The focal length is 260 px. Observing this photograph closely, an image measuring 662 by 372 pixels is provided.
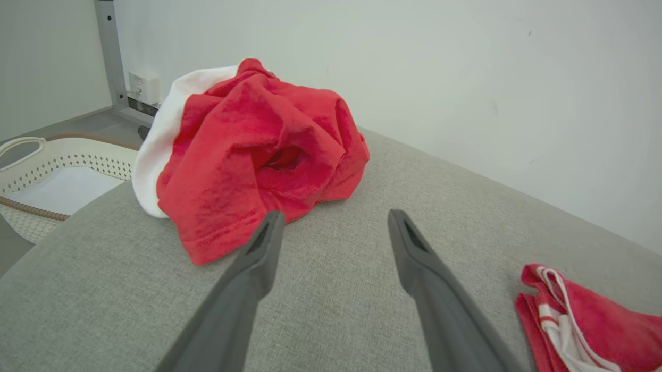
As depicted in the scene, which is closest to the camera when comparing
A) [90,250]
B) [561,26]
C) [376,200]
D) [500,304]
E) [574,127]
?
[90,250]

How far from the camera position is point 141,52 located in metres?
0.796

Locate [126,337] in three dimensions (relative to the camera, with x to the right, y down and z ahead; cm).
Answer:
(-10.6, 7.9, 13.1)

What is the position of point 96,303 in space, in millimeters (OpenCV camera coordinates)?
(-131, 66, 140)

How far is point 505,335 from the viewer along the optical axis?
18.1 cm

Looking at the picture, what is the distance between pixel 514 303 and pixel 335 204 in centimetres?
16.2

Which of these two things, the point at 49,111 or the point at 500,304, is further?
the point at 49,111

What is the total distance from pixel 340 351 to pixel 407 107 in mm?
634

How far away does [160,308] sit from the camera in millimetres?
147

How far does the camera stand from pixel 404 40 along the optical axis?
59.5 cm

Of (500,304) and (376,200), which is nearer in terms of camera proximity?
(500,304)

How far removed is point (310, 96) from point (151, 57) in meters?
0.884

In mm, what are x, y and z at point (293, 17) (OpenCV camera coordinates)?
(-92, -418, 629)

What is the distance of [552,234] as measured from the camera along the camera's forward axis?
0.963ft

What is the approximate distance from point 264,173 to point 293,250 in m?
0.064

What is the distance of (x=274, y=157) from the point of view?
0.683 ft

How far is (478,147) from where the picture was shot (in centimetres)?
68.4

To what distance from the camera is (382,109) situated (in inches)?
27.45

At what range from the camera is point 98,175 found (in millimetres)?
601

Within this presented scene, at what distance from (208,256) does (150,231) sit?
0.178ft

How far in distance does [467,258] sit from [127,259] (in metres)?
0.257

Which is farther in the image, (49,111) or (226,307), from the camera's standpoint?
(49,111)

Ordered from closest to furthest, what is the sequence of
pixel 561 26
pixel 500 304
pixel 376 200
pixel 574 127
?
pixel 500 304 → pixel 376 200 → pixel 561 26 → pixel 574 127
